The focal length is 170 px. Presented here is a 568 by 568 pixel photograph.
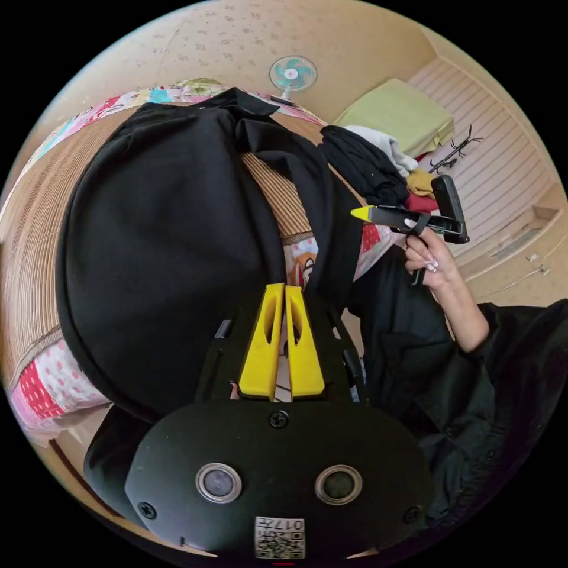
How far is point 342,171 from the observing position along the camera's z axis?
45.1 cm

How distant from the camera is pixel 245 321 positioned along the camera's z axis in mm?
92

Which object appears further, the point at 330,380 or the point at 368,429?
the point at 330,380

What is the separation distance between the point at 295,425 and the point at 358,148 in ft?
2.15

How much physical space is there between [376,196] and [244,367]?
611mm

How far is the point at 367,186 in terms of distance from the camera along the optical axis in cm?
43.3

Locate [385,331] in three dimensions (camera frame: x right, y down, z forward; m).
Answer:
(0.242, 0.102, 0.360)

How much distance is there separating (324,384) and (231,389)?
3.9 centimetres

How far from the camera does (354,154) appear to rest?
0.42 meters

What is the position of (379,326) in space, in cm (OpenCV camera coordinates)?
(23.1, 9.1, 37.1)

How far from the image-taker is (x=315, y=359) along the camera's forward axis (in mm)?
73

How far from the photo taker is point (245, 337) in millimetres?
83

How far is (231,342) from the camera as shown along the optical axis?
7.9 cm

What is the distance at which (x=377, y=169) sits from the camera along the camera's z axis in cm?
40.0

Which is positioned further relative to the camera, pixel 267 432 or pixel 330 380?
pixel 330 380

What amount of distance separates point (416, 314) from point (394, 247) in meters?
0.24

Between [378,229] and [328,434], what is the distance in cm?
46.0

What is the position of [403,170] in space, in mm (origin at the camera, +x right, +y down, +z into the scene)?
(430, -436, 429)

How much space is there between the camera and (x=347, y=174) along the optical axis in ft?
1.46
